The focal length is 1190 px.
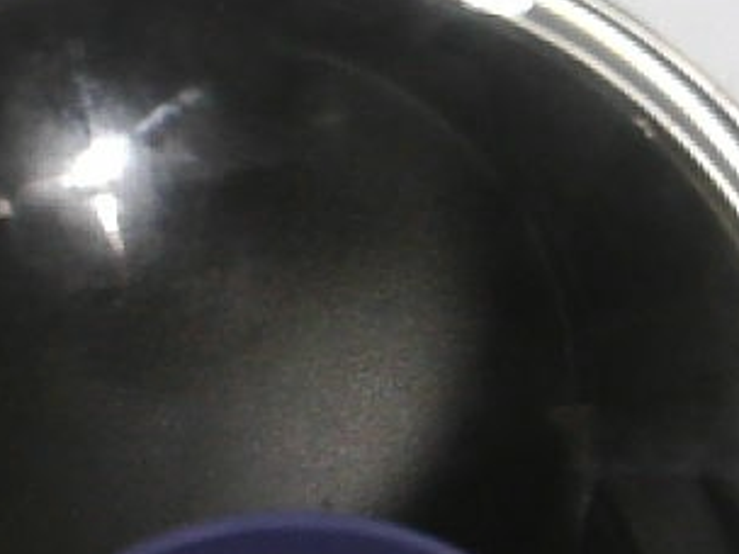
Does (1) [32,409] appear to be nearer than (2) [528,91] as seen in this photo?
No

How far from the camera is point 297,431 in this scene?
22.7 cm

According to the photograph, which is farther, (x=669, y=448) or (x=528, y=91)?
(x=669, y=448)

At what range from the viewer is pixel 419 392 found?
0.770 ft

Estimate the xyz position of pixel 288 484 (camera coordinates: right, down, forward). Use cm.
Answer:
(-1.6, 4.0, 22.7)

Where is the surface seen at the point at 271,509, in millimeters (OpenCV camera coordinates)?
(-19, 44, 226)

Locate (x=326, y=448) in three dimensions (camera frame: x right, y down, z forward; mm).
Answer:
(-8, 33, 230)

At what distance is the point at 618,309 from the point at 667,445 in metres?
0.024

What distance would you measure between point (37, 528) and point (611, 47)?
13.6cm

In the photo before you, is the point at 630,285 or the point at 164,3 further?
the point at 630,285

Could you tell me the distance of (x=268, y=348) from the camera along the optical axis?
0.222 meters

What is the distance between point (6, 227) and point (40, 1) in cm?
7.4

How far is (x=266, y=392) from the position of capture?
223 millimetres

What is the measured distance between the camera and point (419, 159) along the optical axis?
0.730 ft

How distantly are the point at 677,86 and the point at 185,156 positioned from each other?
3.67 inches

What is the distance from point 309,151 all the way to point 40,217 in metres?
0.050

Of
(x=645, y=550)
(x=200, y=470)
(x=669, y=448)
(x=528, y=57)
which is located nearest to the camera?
(x=645, y=550)

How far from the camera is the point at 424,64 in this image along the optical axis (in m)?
0.172

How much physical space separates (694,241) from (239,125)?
81 mm

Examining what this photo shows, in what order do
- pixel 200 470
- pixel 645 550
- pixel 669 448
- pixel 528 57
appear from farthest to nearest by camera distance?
pixel 200 470
pixel 669 448
pixel 528 57
pixel 645 550

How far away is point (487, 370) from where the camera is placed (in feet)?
0.770

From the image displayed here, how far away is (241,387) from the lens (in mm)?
220

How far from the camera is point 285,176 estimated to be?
215 mm
